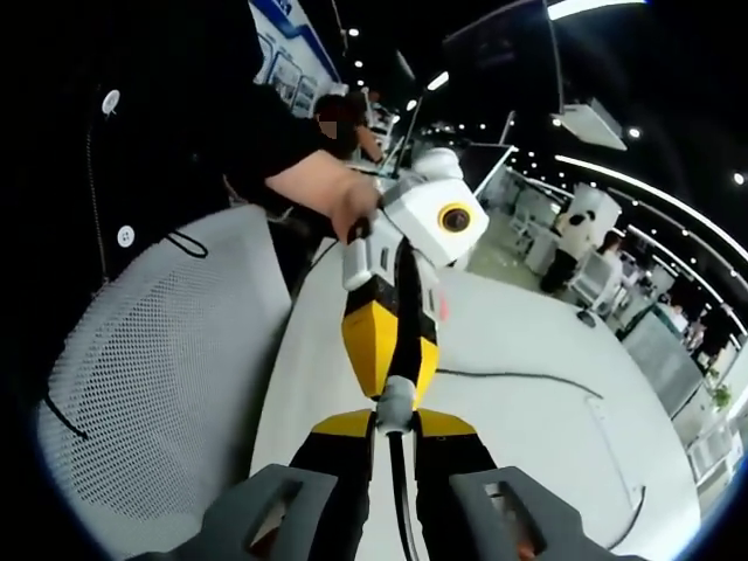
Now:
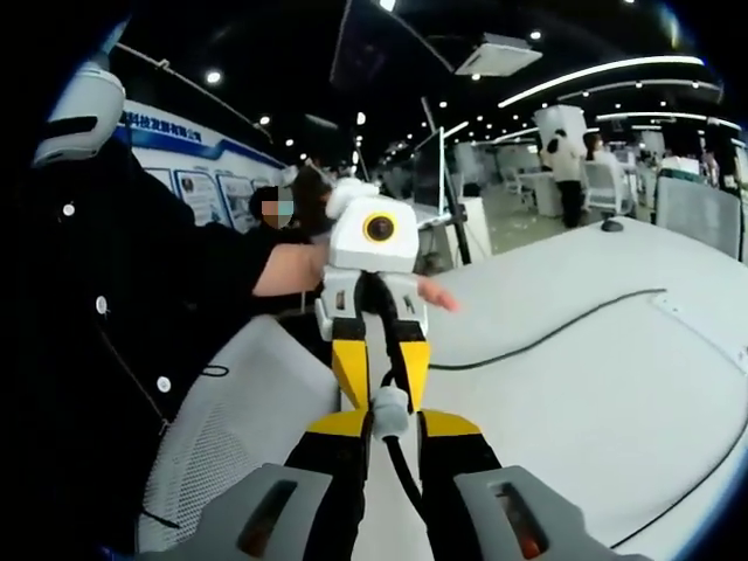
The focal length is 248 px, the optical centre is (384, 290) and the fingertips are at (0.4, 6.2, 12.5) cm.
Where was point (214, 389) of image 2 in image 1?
[171, 261]
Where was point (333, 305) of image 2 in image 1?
[377, 260]
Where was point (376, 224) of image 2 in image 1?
[456, 214]
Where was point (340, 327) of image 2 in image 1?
[381, 290]
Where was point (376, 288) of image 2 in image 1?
[410, 264]
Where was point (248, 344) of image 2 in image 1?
[229, 228]
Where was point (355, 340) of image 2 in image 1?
[390, 313]
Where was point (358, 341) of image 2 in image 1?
[392, 316]
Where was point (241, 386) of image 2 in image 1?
[200, 268]
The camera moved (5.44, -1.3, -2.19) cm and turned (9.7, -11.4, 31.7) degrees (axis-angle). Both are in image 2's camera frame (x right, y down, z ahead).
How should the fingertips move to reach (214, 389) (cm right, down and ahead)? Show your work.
Match in image 1: (171, 261)
Lens distortion: significant, but it mostly cancels in the depth
With the camera's turn undone = (171, 261) rotated by (-9.7, 11.4, -31.7) degrees = (263, 394)
Shift in x = 263 - 214 = 49 px
Pixels from centre = 263 - 384 = -121 px
Depth = (focal length · move right - pixels from centre · move ahead) / shift = (248 · 5.44 - (-121) · (-2.19)) / 49 = (1349.12 - 264.99) / 49 = 1084.13 / 49 = 22.1 cm
Right of the camera ≈ -19.8 cm
Down from the camera ≈ 11.7 cm
Offset = (right, down, depth) - fingertips = (-19.8, 11.7, 22.1) - (0.4, 6.2, 12.5) = (-20.2, 5.5, 9.6) cm
Would the fingertips close on that exact spot? no
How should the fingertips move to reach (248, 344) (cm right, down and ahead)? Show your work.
Match in image 1: (229, 228)
Lens distortion: too large to triangulate
Estimated depth ≈ 29.8 cm
Right of the camera ≈ -18.7 cm
Down from the camera ≈ 7.4 cm
Offset = (right, down, depth) - fingertips = (-18.7, 7.4, 29.8) - (0.4, 6.2, 12.5) = (-19.1, 1.2, 17.3) cm
Would the fingertips close on that exact spot? no
